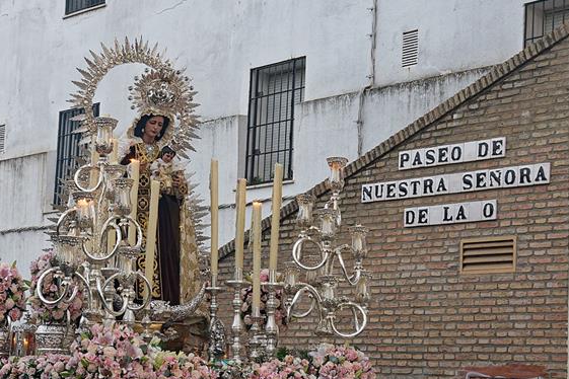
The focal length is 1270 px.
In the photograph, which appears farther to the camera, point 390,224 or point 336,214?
point 390,224

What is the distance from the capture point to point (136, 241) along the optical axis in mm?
10283

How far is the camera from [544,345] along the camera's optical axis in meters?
11.7

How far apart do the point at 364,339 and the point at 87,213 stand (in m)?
4.53

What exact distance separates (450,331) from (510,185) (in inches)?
62.4

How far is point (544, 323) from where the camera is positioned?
464 inches

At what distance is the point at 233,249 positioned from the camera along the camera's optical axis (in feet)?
48.9

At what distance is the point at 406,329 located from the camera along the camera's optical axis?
12991 millimetres

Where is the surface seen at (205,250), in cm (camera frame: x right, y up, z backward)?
(-77, -59, -1222)

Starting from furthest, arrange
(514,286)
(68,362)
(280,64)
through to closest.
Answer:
(280,64) → (514,286) → (68,362)

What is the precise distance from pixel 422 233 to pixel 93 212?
436 centimetres

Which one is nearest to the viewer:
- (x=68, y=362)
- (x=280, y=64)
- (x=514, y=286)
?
(x=68, y=362)

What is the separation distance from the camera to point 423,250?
13.0 metres

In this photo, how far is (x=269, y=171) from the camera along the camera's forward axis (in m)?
18.3

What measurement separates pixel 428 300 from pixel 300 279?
4.33 feet

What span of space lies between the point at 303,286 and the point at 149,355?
5.33ft

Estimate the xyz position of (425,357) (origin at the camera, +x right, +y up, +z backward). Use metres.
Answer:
(1.43, -1.70, -12.81)

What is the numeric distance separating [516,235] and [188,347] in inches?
132

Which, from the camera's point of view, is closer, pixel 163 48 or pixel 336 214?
pixel 336 214

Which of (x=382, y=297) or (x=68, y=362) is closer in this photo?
(x=68, y=362)

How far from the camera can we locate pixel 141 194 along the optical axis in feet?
37.5

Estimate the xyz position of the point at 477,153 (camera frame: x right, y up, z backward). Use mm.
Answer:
(1917, 358, -12624)

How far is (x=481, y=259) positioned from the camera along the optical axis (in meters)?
12.5
